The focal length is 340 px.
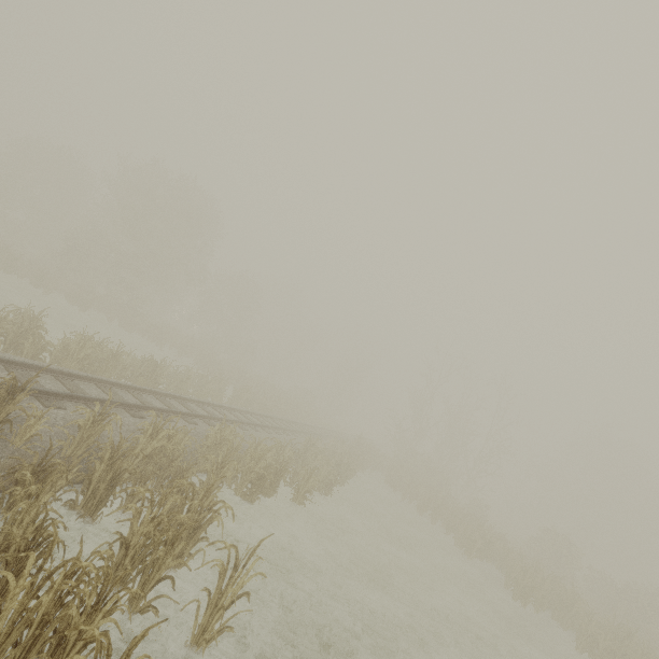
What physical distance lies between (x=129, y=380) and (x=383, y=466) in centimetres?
2483

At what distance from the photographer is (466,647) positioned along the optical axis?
33.0 feet

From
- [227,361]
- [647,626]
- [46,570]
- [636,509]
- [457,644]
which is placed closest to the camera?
[46,570]

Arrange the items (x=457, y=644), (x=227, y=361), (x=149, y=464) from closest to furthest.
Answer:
(x=149, y=464) < (x=457, y=644) < (x=227, y=361)

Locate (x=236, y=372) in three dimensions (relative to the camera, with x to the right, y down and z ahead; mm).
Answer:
(-8172, 3763, 30335)

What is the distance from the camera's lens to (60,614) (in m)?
3.73

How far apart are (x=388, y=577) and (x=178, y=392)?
12.3m

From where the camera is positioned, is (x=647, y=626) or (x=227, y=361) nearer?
(x=647, y=626)

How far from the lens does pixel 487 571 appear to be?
743 inches

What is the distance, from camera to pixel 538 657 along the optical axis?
12.1 meters

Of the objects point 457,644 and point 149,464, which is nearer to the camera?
point 149,464

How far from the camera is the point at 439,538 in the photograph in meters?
20.2

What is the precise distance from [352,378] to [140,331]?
2658 centimetres

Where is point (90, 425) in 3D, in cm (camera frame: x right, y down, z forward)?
(-486, 197, 707)

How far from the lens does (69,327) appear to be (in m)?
20.7

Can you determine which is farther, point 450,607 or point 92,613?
point 450,607

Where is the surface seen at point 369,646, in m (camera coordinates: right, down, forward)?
(0.91, 7.16, 7.75)

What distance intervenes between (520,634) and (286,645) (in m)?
12.0

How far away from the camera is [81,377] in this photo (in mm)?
10294
